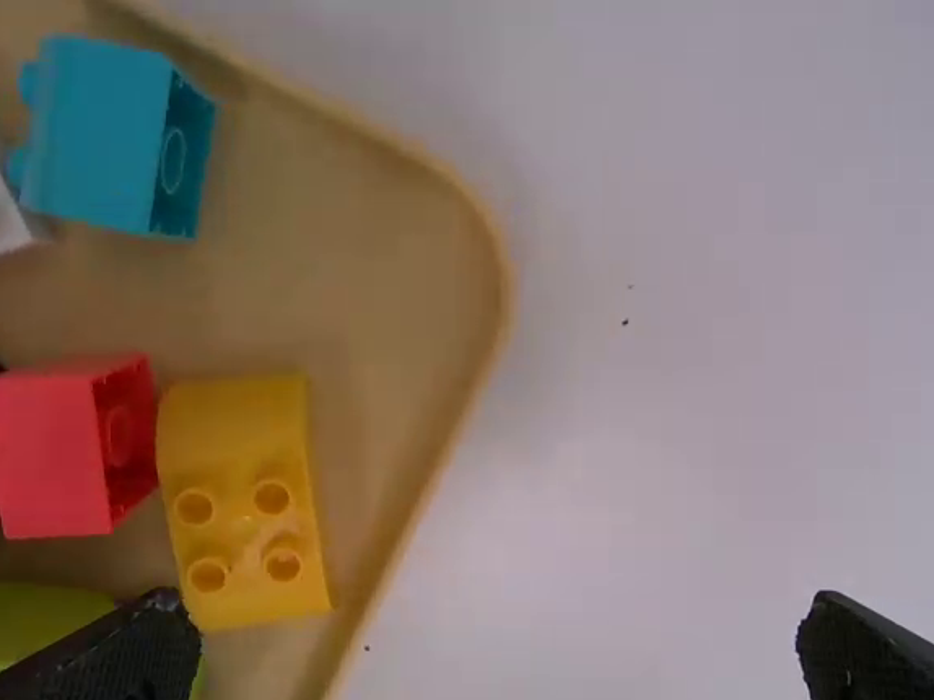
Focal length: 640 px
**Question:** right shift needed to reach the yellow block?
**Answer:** No

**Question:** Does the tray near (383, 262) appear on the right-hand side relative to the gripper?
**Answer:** No

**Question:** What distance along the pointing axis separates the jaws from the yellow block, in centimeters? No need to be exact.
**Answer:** 5 centimetres

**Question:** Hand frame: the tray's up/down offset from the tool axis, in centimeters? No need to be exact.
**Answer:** 3 centimetres up

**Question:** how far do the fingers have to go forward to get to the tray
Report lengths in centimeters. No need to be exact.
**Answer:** 8 centimetres

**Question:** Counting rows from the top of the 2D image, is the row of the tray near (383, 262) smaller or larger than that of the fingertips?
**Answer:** Smaller

